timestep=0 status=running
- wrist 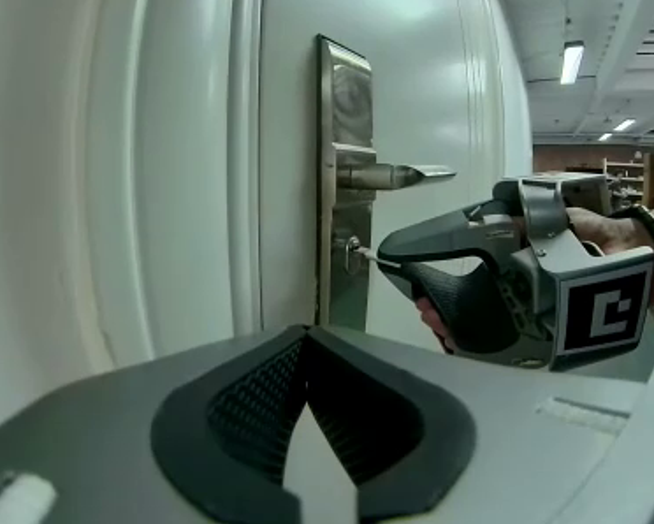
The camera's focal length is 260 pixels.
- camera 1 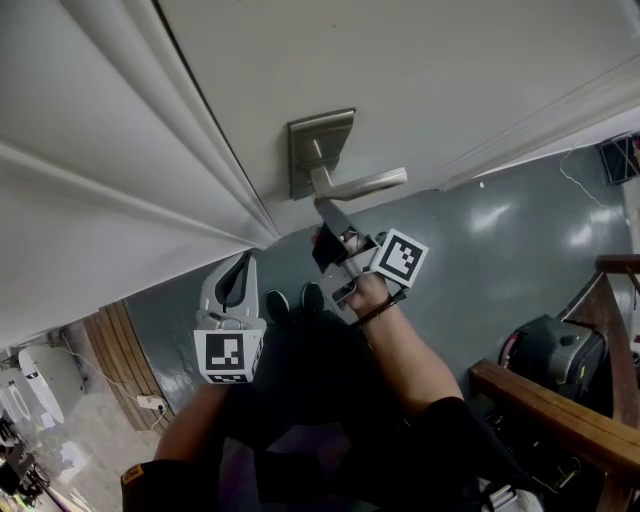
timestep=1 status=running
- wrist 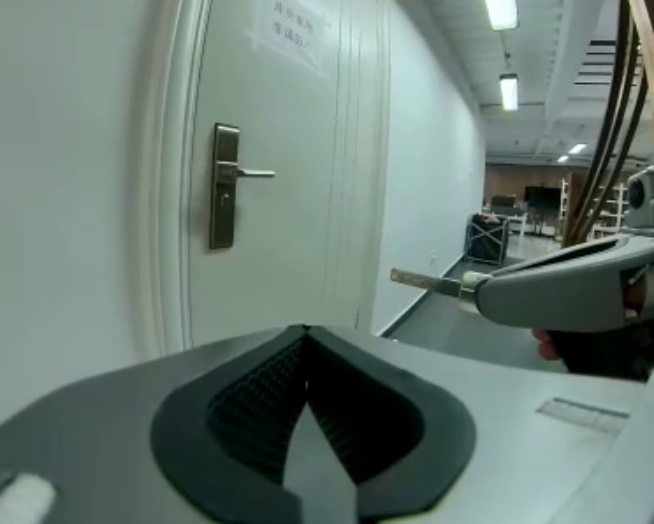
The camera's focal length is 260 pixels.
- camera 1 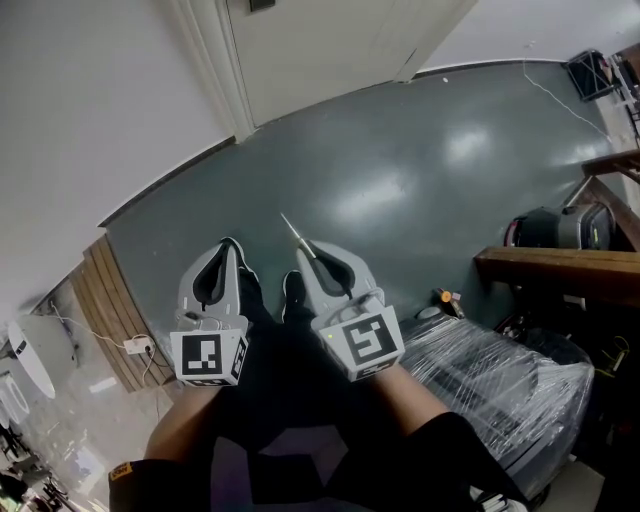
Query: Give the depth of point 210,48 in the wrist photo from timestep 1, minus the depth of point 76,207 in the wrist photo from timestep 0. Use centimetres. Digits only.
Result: 39
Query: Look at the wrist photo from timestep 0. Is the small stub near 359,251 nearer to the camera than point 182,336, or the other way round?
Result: point 182,336
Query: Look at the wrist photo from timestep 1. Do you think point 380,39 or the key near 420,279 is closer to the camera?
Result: key near 420,279
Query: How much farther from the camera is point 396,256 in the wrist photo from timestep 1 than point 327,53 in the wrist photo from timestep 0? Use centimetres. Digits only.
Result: 146
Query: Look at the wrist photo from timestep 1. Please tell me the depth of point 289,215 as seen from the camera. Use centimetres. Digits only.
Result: 85
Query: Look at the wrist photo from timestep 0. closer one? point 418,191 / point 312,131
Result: point 312,131
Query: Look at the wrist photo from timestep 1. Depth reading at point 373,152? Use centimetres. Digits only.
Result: 116
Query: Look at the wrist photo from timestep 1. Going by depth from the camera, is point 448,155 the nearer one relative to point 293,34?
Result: no
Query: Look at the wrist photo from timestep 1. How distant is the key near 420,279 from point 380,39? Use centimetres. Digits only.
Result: 139
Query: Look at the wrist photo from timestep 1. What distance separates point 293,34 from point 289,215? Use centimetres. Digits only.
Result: 60
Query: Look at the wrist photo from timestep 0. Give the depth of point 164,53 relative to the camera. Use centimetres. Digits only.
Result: 9
